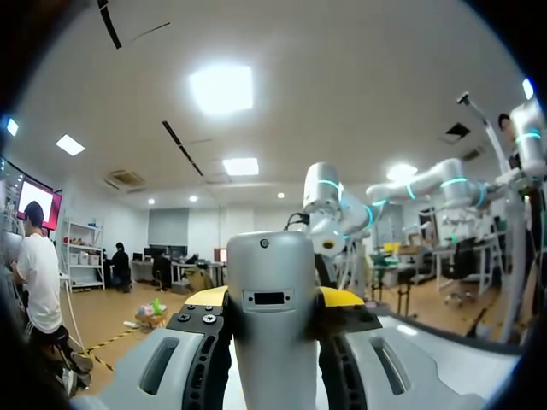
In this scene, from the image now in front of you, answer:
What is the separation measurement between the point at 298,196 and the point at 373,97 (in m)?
3.45

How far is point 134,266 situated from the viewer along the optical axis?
3.96 meters

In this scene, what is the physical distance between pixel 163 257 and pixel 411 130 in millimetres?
6129

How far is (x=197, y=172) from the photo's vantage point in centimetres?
328.6

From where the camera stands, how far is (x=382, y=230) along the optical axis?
4288 mm

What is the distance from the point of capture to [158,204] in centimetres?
457.3

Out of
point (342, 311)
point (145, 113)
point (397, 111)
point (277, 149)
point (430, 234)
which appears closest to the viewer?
point (342, 311)

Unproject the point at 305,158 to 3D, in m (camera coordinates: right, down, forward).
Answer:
(0.492, -0.943, 3.106)

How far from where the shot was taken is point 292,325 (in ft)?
0.25

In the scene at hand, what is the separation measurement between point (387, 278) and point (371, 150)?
2.74 meters

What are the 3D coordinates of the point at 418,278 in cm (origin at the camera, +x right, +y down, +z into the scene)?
(309.9, 147.4, 290.5)

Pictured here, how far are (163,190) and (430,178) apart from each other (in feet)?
15.51

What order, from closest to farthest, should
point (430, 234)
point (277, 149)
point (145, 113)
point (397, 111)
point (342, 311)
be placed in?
point (342, 311) < point (145, 113) < point (397, 111) < point (277, 149) < point (430, 234)

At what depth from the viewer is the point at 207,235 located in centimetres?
478.7

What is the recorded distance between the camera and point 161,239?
4.59m

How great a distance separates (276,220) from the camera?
4.97m

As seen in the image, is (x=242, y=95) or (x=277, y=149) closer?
(x=242, y=95)

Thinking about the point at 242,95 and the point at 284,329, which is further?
the point at 242,95

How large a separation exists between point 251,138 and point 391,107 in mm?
2011

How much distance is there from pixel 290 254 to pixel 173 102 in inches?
88.25

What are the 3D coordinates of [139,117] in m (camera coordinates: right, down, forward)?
(-1.742, -1.187, 1.552)

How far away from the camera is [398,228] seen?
4128mm

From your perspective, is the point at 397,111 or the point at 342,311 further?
the point at 397,111
